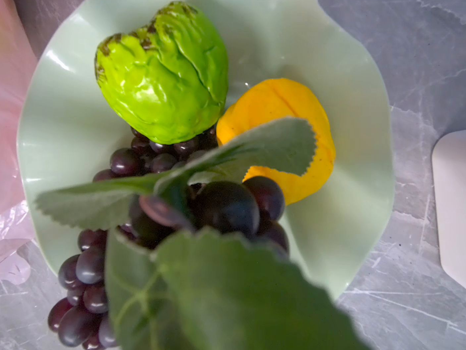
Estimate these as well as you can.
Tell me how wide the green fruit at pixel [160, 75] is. 6.7 cm.
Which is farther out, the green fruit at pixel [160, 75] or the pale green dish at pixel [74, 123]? The pale green dish.
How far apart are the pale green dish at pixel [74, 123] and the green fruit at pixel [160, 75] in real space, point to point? 8.2 cm.
